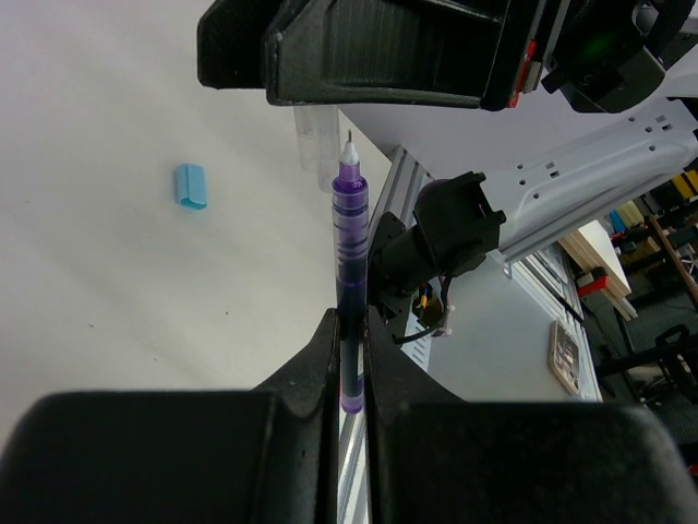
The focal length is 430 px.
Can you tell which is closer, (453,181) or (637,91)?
(637,91)

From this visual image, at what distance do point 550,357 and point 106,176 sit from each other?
694mm

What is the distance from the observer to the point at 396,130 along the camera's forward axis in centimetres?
72.2

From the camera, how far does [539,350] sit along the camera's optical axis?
716 mm

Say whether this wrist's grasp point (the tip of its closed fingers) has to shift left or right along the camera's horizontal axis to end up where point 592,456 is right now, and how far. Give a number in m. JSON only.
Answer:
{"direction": "right", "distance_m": 0.019}

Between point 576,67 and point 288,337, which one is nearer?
point 576,67

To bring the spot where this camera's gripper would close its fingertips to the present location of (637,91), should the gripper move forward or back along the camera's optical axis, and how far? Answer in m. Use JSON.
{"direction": "forward", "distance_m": 0.078}

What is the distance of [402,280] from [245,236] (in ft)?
0.59

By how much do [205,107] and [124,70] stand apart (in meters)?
0.08

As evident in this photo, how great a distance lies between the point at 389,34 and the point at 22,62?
35.5 centimetres

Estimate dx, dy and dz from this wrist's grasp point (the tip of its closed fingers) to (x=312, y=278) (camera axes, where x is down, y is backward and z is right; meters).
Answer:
(-0.004, -0.278, -0.041)

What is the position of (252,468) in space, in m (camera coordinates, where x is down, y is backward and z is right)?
(0.018, -0.038, -0.009)

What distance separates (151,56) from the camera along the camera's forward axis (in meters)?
0.42

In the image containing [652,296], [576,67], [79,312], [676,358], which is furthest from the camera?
[652,296]

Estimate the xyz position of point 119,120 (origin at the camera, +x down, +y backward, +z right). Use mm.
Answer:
(-122, -360, -200)

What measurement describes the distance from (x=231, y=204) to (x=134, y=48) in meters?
0.18

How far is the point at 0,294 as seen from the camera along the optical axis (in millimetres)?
244

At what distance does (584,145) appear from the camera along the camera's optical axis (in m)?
0.40

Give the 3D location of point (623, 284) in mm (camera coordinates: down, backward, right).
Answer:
(51, -1068, 676)

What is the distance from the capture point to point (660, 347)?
3.20 meters

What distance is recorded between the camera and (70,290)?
0.27 metres

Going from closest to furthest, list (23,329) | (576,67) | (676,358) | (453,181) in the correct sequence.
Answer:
(576,67) → (23,329) → (453,181) → (676,358)

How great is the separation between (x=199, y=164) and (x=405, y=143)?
1.395ft

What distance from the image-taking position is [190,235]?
35.3 centimetres

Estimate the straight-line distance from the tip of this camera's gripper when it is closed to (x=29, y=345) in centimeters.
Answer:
20.8

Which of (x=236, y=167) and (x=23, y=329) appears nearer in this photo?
(x=23, y=329)

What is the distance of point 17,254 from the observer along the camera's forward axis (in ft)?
0.85
